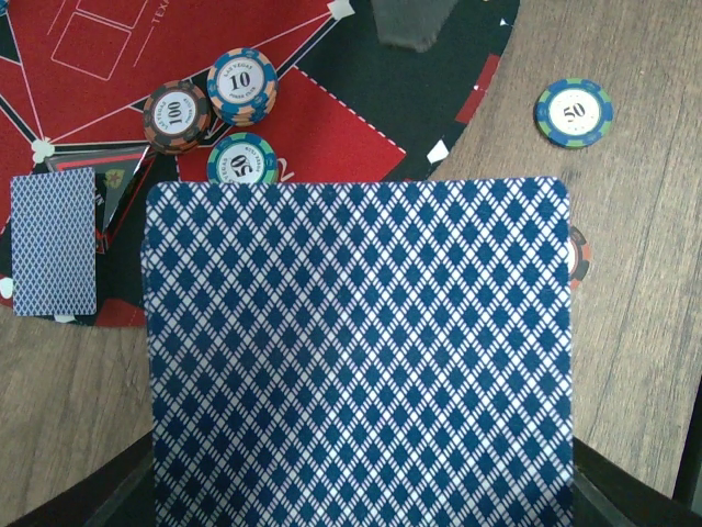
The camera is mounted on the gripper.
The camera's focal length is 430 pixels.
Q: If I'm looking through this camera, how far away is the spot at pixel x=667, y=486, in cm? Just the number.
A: 20.9
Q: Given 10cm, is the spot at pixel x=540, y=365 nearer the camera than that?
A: Yes
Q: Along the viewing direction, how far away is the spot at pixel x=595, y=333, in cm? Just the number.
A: 22.1
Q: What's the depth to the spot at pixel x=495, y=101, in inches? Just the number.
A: 9.5
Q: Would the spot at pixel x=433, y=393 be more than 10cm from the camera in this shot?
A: No
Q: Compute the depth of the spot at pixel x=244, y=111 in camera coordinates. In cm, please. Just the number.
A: 24.2
